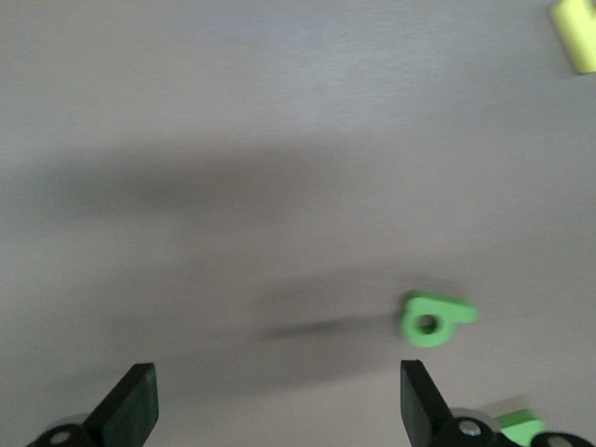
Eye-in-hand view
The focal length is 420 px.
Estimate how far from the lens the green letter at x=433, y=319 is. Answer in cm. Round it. 20 cm.
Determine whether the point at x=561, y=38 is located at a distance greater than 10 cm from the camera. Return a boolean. True
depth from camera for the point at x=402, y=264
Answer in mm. 191 mm.
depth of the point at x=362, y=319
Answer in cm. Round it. 20 cm.
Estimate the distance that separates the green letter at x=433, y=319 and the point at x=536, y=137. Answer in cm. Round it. 10 cm.
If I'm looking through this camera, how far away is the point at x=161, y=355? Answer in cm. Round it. 20 cm.
